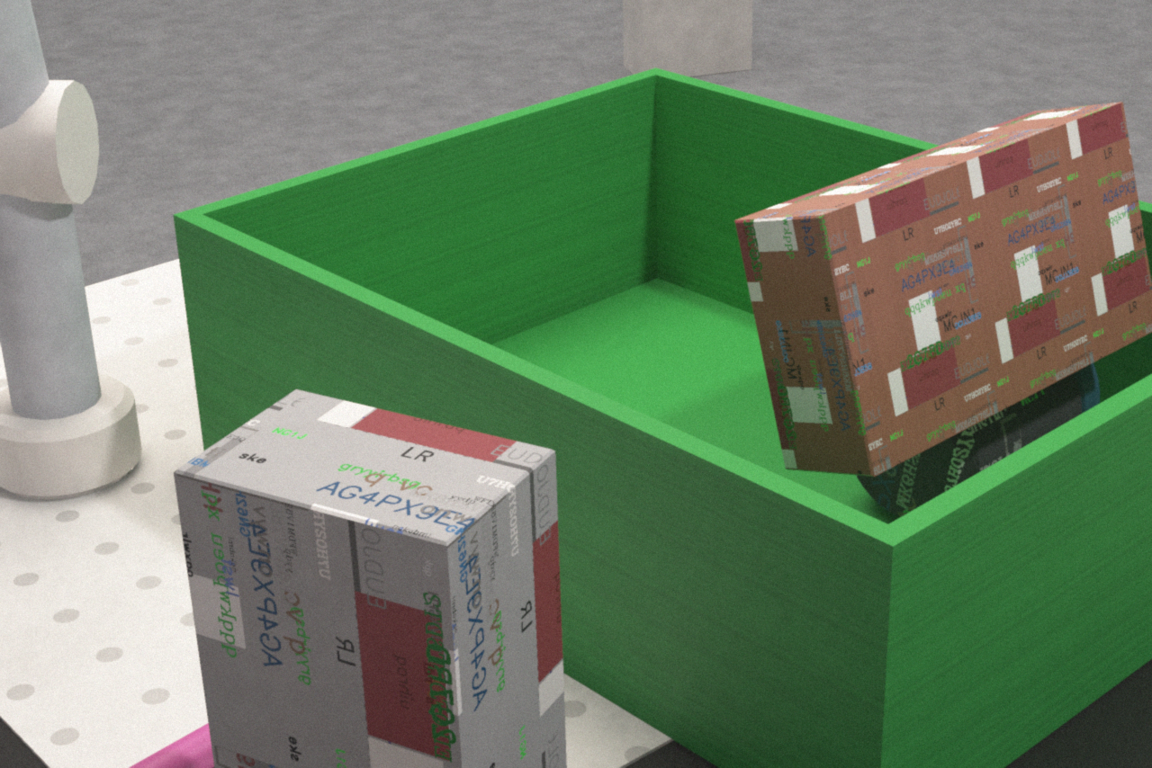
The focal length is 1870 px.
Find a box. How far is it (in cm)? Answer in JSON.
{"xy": [946, 286], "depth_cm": 68.9}
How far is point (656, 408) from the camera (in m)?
0.898
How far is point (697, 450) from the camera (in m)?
0.612
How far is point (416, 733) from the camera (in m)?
0.525
